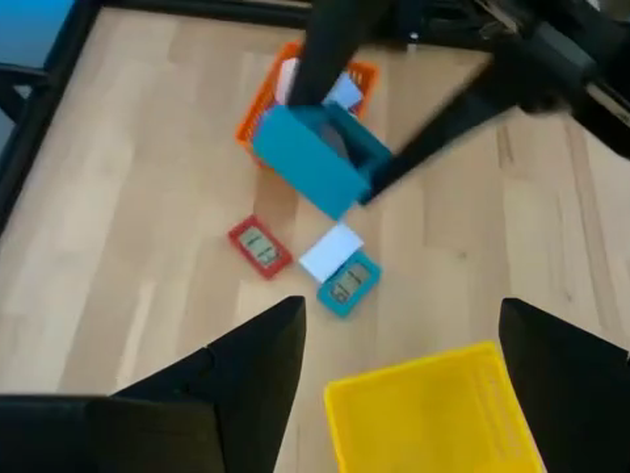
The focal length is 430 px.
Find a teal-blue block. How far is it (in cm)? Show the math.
Position in the image: (334, 183)
Edge pixels: (274, 108), (367, 191)
Apparent size = sqrt((367 - 274)**2 + (191 - 108)**2) = 125 px
Physical size ~ 3.6 cm
Depth = focal length * physical size / apparent size = 430 * 3.6 / 125 = 12.4 cm
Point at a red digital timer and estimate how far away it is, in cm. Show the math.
Position in the image: (263, 250)
Edge pixels: (237, 224), (282, 269)
Apparent size = sqrt((282 - 237)**2 + (269 - 224)**2) = 64 px
Physical size ~ 6.6 cm
Depth = focal length * physical size / apparent size = 430 * 6.6 / 64 = 44.3 cm
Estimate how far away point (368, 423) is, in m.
0.38
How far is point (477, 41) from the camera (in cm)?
58.1
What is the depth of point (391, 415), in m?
0.39
